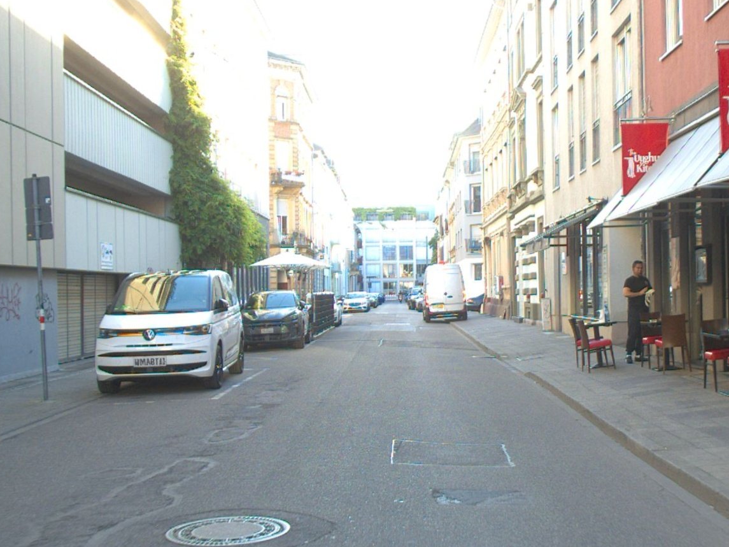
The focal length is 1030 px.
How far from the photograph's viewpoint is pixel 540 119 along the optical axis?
35104 mm

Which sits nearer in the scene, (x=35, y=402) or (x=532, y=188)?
(x=35, y=402)

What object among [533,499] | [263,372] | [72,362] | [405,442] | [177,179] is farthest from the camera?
[177,179]

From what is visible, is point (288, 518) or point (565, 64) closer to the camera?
point (288, 518)

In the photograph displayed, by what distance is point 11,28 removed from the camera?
62.1 feet

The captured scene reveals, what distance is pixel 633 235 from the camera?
74.7 feet

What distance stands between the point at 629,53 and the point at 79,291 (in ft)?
44.3

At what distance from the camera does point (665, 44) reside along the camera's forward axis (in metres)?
17.9

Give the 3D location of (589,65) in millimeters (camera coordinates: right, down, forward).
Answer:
(5533, -4873, 24960)

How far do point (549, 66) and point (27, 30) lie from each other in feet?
56.6

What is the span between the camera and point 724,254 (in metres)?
15.1

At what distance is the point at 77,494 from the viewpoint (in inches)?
328

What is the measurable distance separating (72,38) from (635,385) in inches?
580

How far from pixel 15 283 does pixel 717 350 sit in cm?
1264

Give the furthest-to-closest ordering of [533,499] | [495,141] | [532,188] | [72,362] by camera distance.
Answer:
1. [495,141]
2. [532,188]
3. [72,362]
4. [533,499]

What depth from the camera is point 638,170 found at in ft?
56.5

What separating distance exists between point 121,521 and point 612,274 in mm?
17363

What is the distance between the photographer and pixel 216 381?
1660 centimetres

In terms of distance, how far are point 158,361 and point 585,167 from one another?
14201mm

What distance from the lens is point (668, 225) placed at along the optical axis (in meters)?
19.0

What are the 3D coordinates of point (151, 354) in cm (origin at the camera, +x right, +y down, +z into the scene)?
(-328, 119, 1611)

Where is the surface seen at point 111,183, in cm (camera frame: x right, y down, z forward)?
(-691, -235, 2867)

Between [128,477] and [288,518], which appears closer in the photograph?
[288,518]
